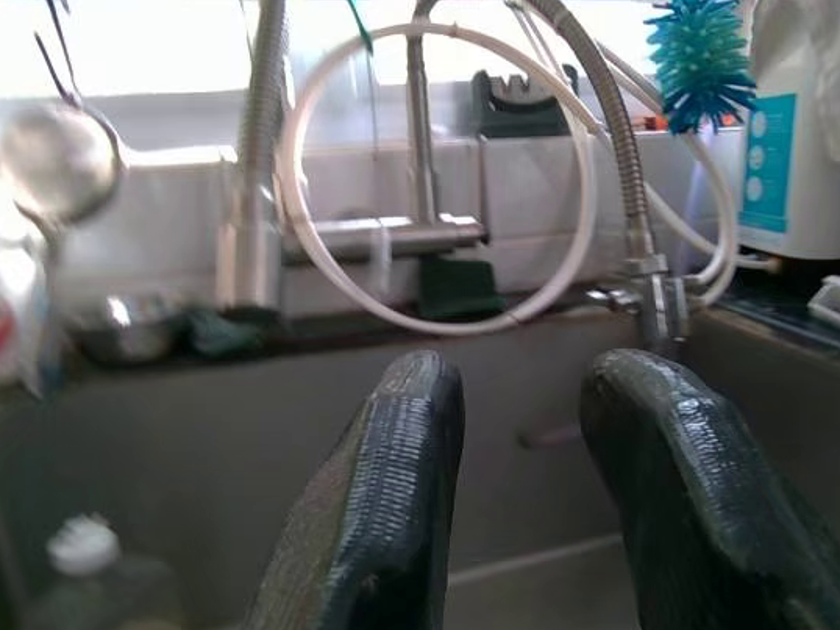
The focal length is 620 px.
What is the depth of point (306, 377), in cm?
44.5
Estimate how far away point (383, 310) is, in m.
0.438
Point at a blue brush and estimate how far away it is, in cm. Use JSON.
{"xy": [701, 58], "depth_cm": 37.9}
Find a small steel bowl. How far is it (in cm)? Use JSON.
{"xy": [131, 329], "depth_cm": 41.7}
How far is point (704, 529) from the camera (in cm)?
6.1
